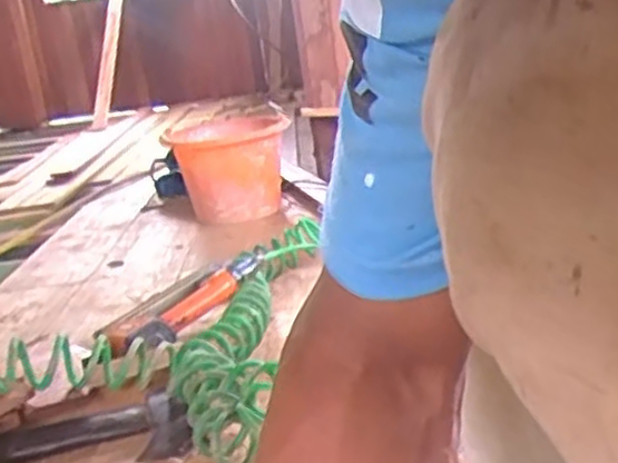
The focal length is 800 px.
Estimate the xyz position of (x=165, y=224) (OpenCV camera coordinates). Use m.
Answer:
(-0.301, -0.015, 1.683)

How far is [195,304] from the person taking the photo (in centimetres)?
105.9

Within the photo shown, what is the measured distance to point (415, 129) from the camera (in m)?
0.264

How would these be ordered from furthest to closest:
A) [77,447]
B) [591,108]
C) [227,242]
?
[227,242] > [77,447] > [591,108]

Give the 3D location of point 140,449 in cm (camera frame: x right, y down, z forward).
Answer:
(-16.8, 21.8, 80.6)

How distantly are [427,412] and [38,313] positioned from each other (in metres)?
0.992

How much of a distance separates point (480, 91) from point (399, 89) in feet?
0.321

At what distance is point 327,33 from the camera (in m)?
1.811

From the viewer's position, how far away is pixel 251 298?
1.101 m

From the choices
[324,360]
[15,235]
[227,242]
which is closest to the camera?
[324,360]

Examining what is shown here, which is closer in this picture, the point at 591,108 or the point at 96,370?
the point at 591,108

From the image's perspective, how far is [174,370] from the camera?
85.0 centimetres

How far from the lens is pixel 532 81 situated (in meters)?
0.161

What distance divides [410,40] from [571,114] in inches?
4.11

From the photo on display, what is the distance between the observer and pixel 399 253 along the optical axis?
287 mm

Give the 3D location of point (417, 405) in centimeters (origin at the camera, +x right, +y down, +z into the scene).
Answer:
(4.5, 7.3, 33.4)

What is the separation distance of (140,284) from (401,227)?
108.9cm

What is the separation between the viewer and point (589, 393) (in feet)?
0.574

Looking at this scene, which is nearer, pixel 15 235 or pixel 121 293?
pixel 121 293

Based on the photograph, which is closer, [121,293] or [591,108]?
[591,108]

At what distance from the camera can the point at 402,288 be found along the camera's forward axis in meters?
0.295

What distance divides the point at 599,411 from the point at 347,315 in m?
0.157

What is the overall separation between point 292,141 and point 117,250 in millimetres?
778
